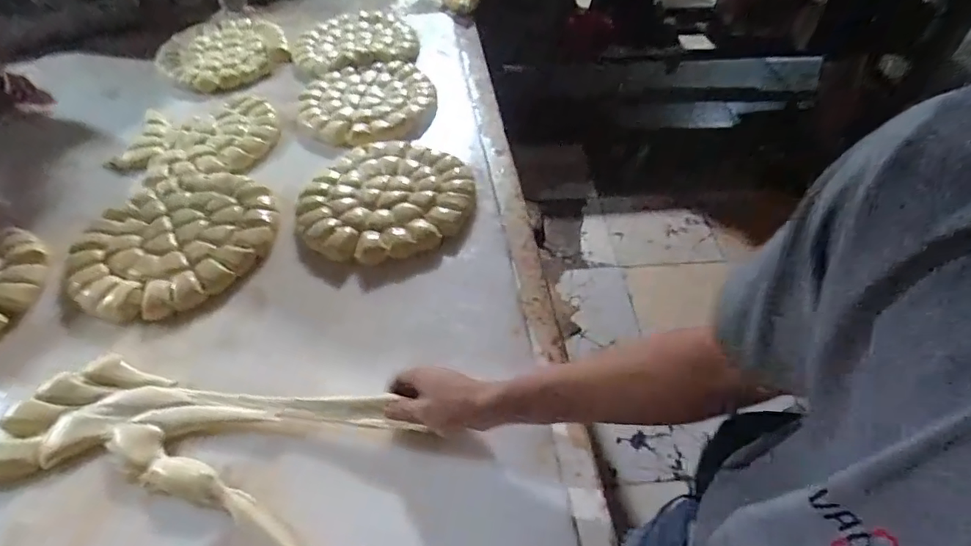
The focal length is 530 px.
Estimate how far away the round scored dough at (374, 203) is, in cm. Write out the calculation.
Edge pixels: (296, 202), (476, 202)
Real span ≈ 28.7 cm
Span in pixels = 476 - 296 = 180 px
Distance from the camera = focal length × real span / span in pixels = 530 × 28.7 / 180 = 84.5 cm
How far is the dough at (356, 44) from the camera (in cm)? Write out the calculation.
Edge pixels: (292, 52), (416, 32)
Real span ≈ 28.7 cm
Span in pixels = √((416 - 292)² + (52 - 32)²) = 126 px
Distance from the camera = focal length × real span / span in pixels = 530 × 28.7 / 126 = 120.7 cm
